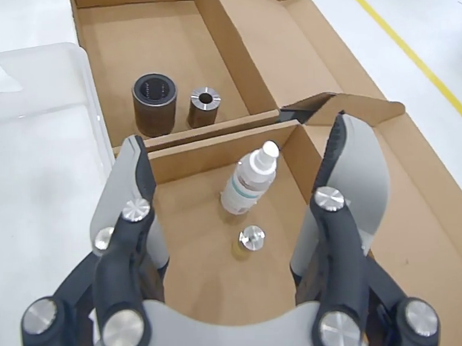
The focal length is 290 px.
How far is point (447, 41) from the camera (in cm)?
205.9
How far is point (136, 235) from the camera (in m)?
0.082
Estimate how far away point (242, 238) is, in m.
0.300
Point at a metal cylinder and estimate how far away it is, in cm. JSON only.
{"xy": [153, 89], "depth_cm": 35.3}
